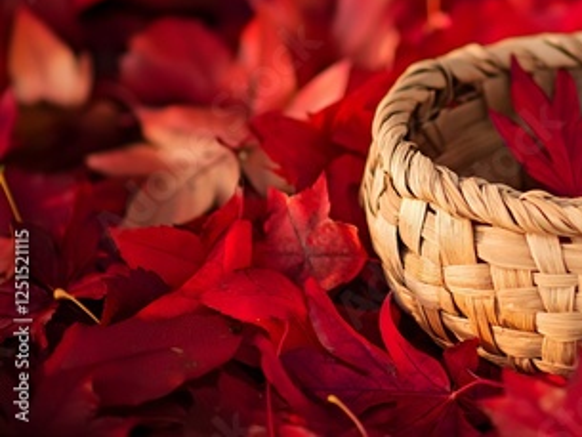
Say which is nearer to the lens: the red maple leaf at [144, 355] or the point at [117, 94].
the red maple leaf at [144, 355]
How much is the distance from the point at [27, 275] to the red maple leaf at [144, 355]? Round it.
9 cm
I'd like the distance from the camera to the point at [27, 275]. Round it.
70 cm
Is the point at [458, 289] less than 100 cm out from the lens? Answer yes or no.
yes
